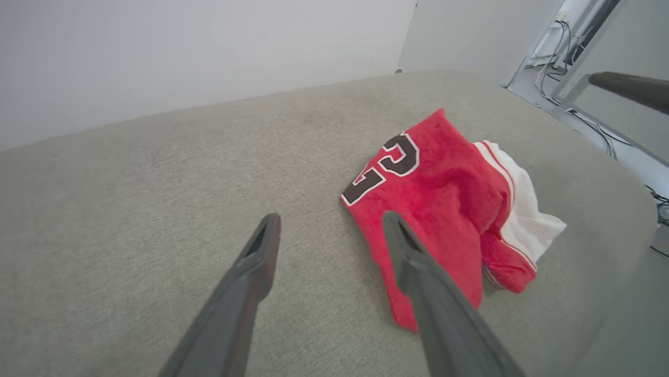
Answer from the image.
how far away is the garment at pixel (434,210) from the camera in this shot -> Approx. 23.7 cm
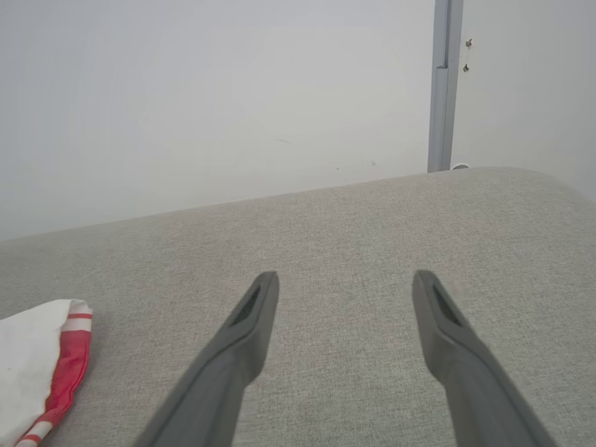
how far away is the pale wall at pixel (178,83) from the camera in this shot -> Approx. 52.4 cm
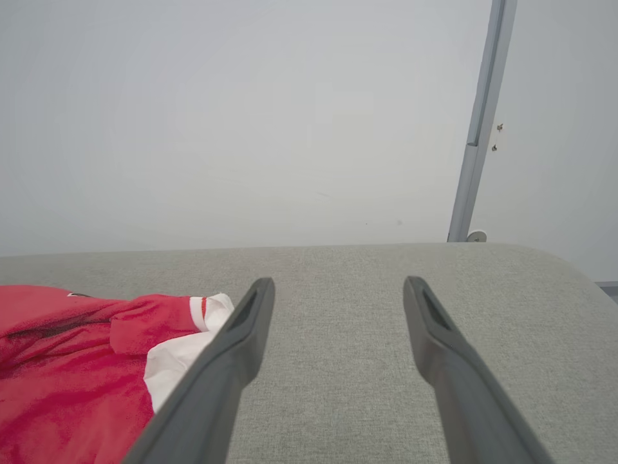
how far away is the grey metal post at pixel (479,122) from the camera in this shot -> Approx. 58.7 cm
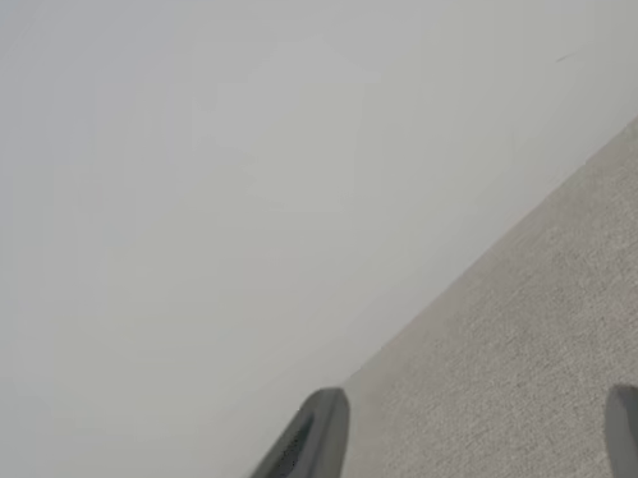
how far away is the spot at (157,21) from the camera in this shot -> Approx. 60.3 cm
